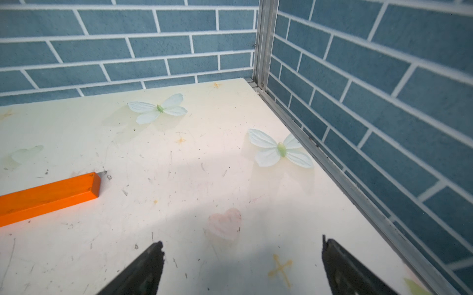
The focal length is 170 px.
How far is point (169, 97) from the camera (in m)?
0.355
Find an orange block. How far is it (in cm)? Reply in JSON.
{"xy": [48, 197], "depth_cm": 17.8}
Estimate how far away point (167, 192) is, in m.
0.204
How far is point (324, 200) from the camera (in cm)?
20.9
